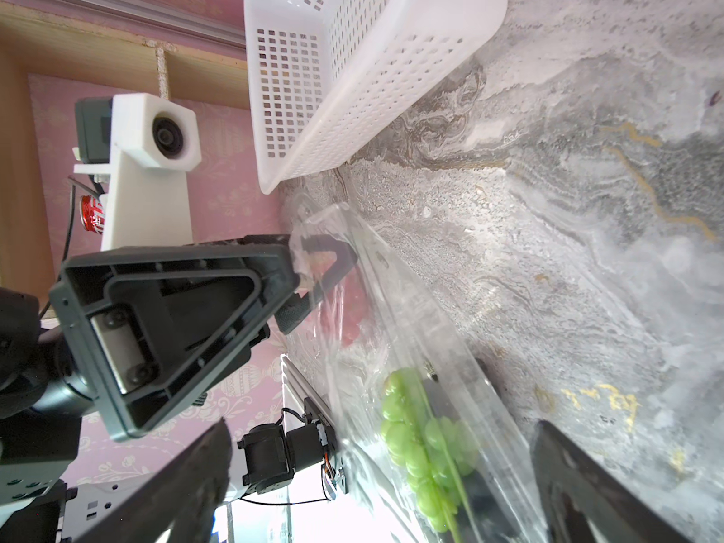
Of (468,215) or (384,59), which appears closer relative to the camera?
(384,59)

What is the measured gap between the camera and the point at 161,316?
124 mm

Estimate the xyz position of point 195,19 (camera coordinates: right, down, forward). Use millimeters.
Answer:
(-351, -498, 653)

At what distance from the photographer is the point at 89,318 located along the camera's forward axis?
11.3 centimetres

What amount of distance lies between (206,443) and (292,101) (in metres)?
0.412

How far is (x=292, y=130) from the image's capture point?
414 mm

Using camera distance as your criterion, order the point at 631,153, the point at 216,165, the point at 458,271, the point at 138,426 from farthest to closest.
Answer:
the point at 216,165, the point at 458,271, the point at 631,153, the point at 138,426

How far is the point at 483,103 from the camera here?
0.713 ft

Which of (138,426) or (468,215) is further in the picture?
(468,215)

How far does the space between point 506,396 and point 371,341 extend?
19.7cm

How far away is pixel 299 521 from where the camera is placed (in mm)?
812

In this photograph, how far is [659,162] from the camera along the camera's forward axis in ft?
0.445

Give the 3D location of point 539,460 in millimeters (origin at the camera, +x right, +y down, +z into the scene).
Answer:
(51, 51, 86)

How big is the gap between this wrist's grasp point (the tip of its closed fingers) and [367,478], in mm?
408

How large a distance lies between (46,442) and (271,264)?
201 mm

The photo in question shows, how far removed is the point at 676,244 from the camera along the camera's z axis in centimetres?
13.3

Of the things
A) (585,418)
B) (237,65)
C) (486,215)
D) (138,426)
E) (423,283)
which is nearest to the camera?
(138,426)

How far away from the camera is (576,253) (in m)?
0.171

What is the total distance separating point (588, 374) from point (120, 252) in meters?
0.235

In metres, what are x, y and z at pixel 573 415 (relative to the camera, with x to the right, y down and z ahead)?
(0.130, 0.081, 0.181)

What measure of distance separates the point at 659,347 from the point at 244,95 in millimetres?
769

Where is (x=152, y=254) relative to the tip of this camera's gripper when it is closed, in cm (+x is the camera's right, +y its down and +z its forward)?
(-8.0, -5.5, 1.8)

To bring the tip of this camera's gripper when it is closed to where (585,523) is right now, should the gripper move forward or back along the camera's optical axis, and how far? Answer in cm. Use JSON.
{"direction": "back", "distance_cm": 2.9}

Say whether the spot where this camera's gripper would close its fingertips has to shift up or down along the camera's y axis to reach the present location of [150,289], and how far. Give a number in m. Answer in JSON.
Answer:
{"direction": "up", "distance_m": 0.043}

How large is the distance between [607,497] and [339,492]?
1.889 feet

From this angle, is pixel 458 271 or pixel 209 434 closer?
pixel 209 434

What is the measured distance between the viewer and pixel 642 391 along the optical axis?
0.150 meters
